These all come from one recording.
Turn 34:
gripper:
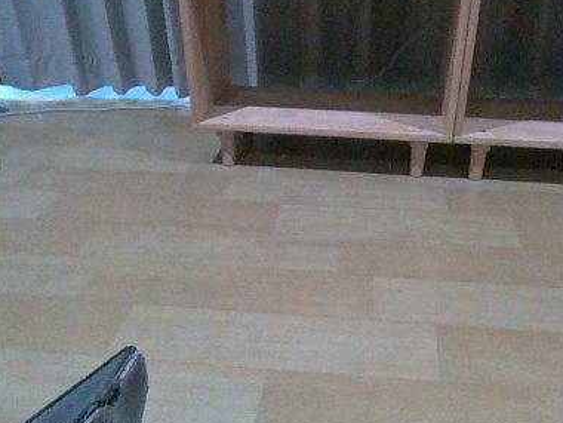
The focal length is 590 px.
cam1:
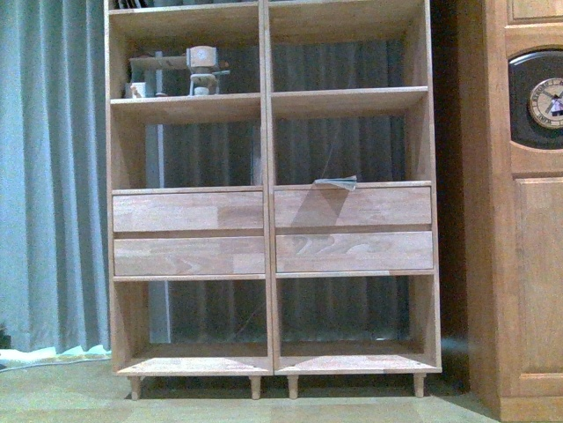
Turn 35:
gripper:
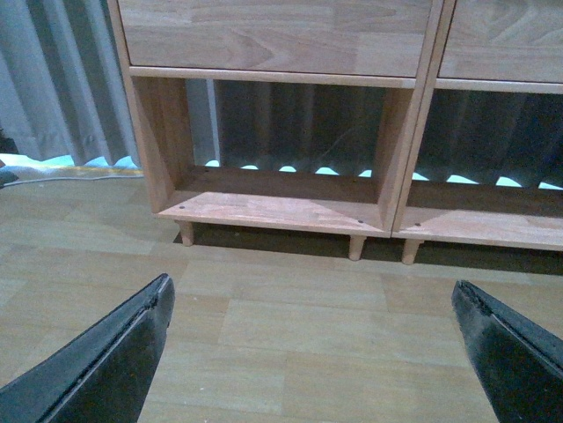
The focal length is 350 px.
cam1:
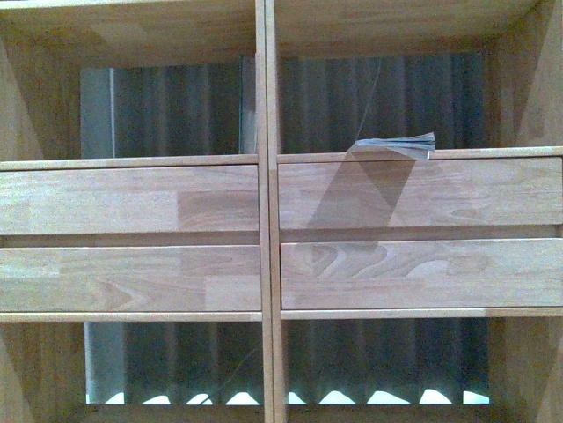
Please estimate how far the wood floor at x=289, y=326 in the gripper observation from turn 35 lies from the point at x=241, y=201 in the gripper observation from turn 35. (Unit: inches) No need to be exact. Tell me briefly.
Approximately 15 inches.
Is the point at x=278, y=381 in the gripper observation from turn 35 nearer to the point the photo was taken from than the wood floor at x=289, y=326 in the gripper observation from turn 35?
yes
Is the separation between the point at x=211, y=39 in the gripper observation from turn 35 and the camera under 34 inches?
yes
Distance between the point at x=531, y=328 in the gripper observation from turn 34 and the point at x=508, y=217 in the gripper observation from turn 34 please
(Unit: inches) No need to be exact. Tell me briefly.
14 inches or so.
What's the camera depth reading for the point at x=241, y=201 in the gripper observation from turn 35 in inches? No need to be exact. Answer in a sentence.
I'd estimate 38 inches.
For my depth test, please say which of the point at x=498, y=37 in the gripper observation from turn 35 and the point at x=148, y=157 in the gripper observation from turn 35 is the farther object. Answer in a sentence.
That's the point at x=148, y=157 in the gripper observation from turn 35.
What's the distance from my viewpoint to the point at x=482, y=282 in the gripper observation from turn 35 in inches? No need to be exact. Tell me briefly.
Around 33 inches.
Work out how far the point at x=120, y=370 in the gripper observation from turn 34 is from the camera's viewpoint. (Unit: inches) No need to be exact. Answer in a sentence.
That's 4 inches.
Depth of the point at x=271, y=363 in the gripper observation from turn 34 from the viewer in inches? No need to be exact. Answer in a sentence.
The point at x=271, y=363 in the gripper observation from turn 34 sits about 33 inches away.
